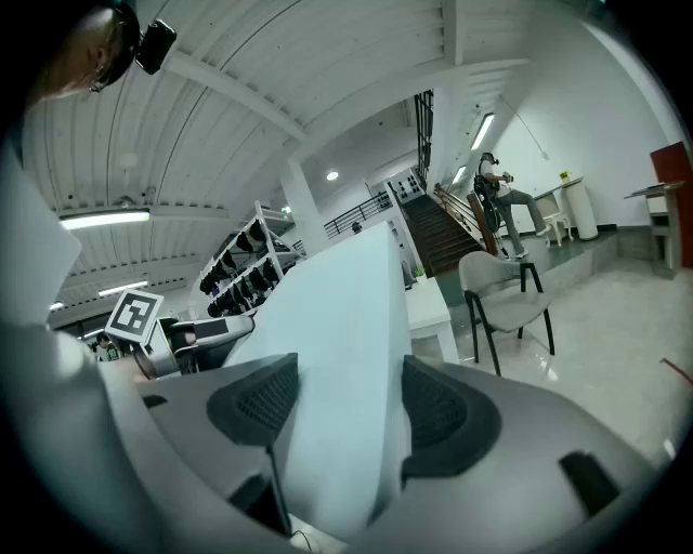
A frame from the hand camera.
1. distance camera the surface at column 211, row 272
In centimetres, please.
202.1 centimetres.
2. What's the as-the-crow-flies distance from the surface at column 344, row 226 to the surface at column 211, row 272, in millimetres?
6484 millimetres.
